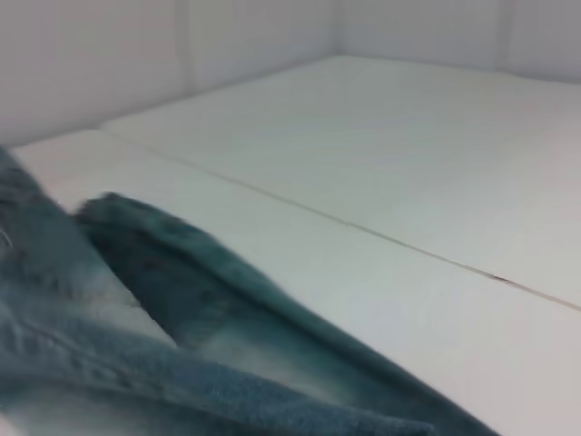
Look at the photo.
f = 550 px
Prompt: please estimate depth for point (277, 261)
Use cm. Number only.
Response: 45.2

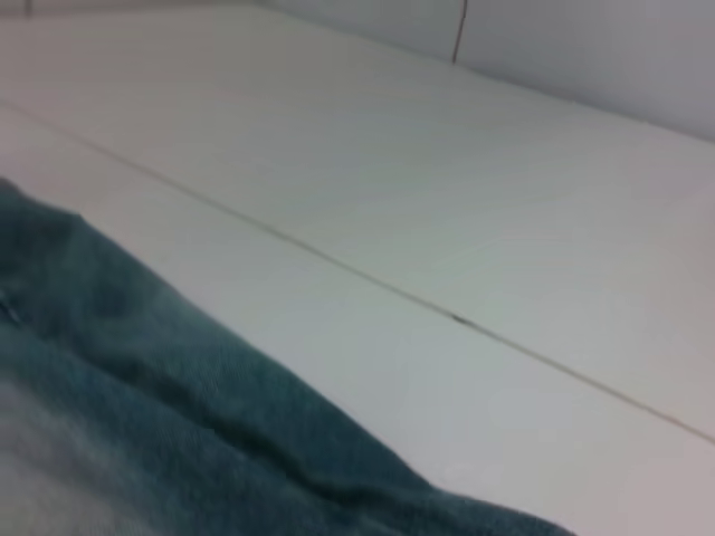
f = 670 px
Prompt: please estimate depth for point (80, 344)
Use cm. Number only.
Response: 28.1

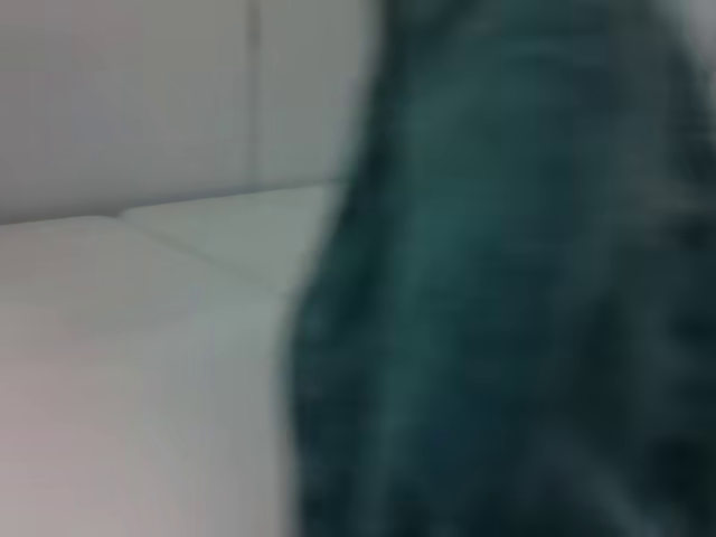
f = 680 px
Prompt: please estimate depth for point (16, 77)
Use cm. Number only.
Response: 54.4

